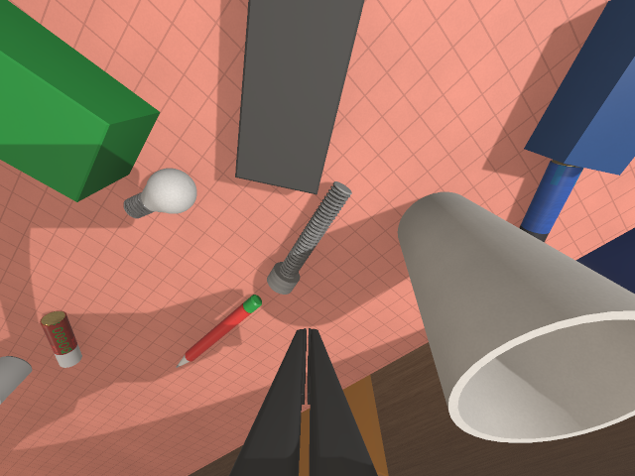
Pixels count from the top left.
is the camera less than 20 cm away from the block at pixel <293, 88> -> yes
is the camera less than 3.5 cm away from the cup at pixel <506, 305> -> no
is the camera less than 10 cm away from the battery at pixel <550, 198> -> no
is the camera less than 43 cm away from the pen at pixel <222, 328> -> yes
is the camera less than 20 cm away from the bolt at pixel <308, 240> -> yes
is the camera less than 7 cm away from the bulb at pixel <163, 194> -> no
